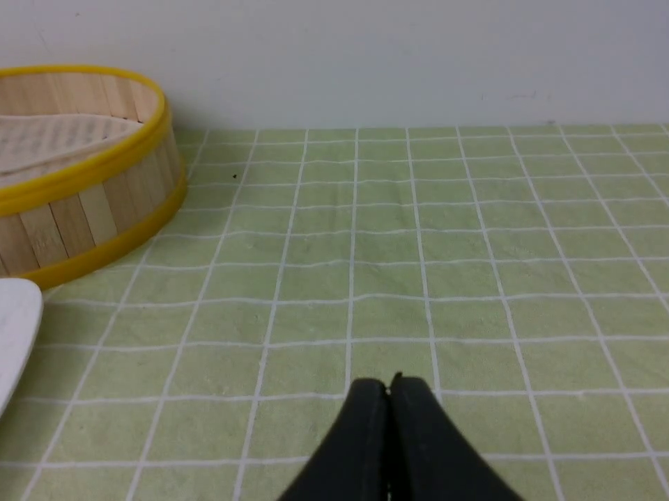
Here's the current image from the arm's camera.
**Find the depth of the spot at pixel (325, 162). [mm]**
546 mm

**Depth to the spot at pixel (568, 168), please. [mm]**
511 mm

**Estimate depth: the spot at pixel (233, 476). [mm]**
283 mm

**Tell me the distance from the viewpoint to the spot at pixel (164, 170). [mm]**
466 mm

**The spot at pixel (287, 410) — depth? [mm]**
313 mm

**How far from the camera would you say the spot at pixel (596, 156) is? [mm]**
524 mm

